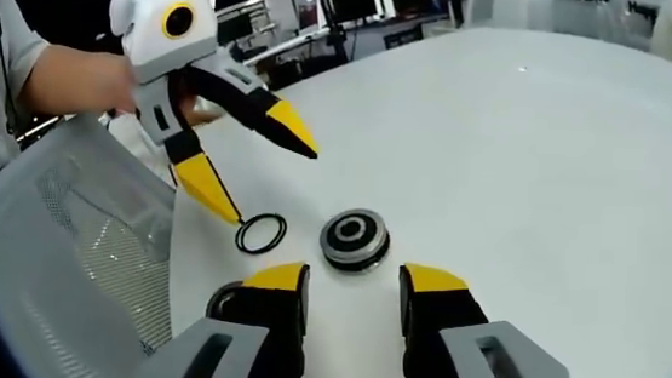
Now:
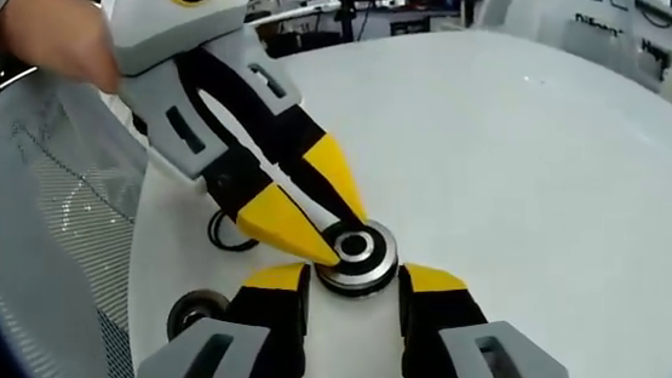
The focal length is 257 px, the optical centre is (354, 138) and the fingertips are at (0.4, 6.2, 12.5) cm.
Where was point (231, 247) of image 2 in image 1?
[256, 251]
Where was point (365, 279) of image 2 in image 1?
[361, 252]
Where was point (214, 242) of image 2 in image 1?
[242, 250]
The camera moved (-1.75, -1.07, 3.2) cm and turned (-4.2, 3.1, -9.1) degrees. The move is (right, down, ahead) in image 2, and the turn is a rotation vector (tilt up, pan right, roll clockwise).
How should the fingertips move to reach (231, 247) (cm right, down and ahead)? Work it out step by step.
Same point in image 1: (256, 251)
Lens distortion: too large to triangulate
Estimated depth ≈ 13.6 cm
Right of the camera ≈ -7.6 cm
Down from the camera ≈ 6.8 cm
Offset = (right, down, depth) - fingertips = (-7.6, 6.8, 13.6) - (0.4, 6.2, 12.5) = (-8.0, 0.6, 1.1) cm
Between the fingers? no
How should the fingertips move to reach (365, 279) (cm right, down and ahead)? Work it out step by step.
Same point in image 1: (361, 252)
Lens distortion: too large to triangulate
Estimated depth ≈ 10.3 cm
Right of the camera ≈ 0.5 cm
Down from the camera ≈ 6.3 cm
Offset = (right, down, depth) - fingertips = (0.5, 6.3, 10.3) - (0.4, 6.2, 12.5) = (0.1, 0.1, -2.2) cm
Between the fingers? yes
